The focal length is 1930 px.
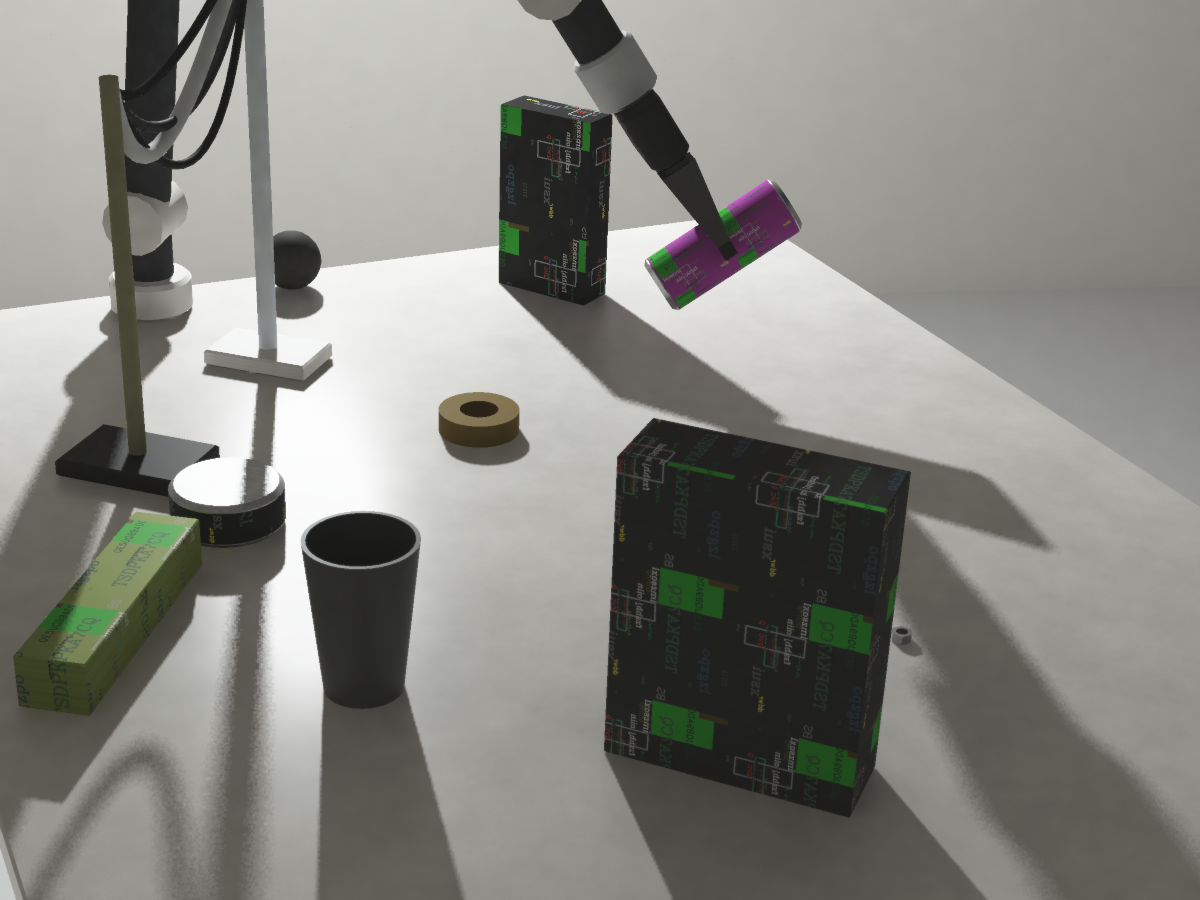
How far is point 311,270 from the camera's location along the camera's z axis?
1.836m

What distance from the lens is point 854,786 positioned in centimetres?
113.6

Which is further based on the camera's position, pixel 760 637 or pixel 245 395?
pixel 245 395

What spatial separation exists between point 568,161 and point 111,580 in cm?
69.1

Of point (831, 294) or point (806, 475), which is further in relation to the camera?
point (831, 294)

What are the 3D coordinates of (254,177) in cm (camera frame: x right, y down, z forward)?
(-29.1, -23.0, 162.3)

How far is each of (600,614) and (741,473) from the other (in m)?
0.284

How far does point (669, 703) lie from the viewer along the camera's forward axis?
3.808 ft

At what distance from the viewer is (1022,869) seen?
110.7 centimetres

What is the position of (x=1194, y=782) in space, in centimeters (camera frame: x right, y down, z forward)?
(36.7, 20.5, 118.9)

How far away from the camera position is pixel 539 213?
1837 mm

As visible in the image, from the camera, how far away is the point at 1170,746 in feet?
4.013

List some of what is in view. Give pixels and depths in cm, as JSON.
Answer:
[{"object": "box", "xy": [752, 612], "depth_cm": 111.1}, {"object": "nut", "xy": [901, 635], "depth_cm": 131.8}]

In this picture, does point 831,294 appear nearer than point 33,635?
No

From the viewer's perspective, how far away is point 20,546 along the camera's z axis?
1.397 metres

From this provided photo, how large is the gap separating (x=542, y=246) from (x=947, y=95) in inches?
103.22

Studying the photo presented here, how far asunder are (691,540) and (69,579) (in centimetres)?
49.6

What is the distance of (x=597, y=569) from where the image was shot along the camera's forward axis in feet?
4.585
